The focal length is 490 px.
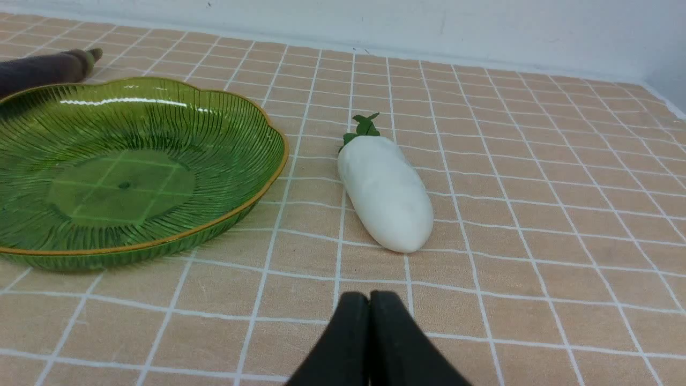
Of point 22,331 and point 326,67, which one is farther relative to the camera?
point 326,67

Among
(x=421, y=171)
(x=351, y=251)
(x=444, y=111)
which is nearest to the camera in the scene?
(x=351, y=251)

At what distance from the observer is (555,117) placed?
1.968 ft

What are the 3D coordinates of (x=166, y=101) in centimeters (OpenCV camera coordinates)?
(-17.2, -9.3, 45.1)

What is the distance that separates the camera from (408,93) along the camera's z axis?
0.616 meters

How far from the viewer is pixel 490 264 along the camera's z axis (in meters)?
0.356

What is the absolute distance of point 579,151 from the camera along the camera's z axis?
1.731ft

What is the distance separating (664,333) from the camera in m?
0.318

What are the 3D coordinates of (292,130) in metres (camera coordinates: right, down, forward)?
(-0.062, -0.074, 0.498)

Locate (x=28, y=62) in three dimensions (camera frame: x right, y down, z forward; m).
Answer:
(-0.310, -0.133, 0.465)

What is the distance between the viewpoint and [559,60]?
737mm

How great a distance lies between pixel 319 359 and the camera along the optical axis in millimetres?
84

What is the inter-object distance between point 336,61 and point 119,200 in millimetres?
401

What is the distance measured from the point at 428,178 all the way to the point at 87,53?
39.6cm

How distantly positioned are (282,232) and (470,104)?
13.79 inches

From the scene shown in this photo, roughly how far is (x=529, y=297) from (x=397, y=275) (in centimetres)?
9.0

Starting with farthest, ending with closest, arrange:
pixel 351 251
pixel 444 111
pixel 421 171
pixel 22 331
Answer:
pixel 444 111 → pixel 421 171 → pixel 351 251 → pixel 22 331

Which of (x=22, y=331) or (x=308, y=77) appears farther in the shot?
(x=308, y=77)

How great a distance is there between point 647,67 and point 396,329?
0.806m

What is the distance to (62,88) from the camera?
429 millimetres

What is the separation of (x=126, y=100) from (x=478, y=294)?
13.84 inches

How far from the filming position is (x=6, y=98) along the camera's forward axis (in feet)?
1.303

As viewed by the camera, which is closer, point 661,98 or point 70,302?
point 70,302
